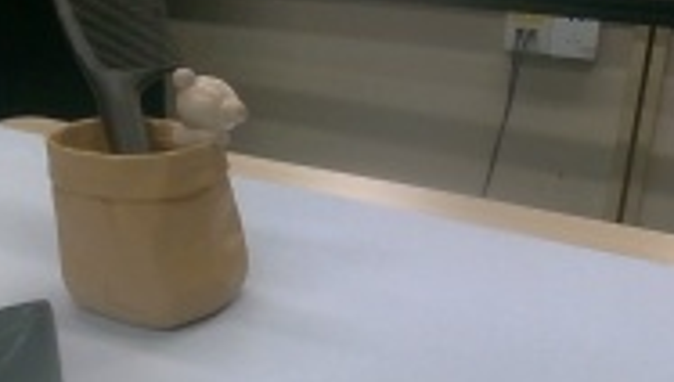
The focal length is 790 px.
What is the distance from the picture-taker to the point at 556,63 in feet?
4.90

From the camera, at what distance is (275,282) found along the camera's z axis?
38.6 cm

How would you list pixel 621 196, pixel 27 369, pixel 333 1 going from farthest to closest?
pixel 333 1
pixel 621 196
pixel 27 369

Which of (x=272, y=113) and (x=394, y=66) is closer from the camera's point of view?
(x=394, y=66)

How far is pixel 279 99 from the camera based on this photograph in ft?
5.90

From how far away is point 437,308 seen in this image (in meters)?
0.36

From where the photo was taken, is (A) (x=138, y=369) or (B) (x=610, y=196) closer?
(A) (x=138, y=369)

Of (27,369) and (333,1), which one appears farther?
(333,1)

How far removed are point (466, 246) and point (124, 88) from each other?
0.19 m

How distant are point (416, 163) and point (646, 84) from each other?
492 millimetres

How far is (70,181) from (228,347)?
0.311 ft

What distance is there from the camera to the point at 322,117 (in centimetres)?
176.1

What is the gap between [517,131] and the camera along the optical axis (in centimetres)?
156.8

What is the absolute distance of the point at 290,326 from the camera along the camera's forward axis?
1.130ft

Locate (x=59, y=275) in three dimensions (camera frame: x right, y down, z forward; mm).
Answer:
(-136, 42, 391)

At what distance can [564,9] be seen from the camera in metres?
1.41

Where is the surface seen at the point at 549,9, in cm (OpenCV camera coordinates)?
(38.3, -32.3, 142.3)

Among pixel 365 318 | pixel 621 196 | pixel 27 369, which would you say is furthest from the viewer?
pixel 621 196

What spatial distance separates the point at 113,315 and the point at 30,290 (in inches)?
2.32

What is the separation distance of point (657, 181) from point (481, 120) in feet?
1.19

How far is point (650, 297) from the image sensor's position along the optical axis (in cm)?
36.6

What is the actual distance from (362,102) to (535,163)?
39.2cm

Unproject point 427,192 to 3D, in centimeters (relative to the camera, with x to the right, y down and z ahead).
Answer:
(6.7, 0.2, 57.8)
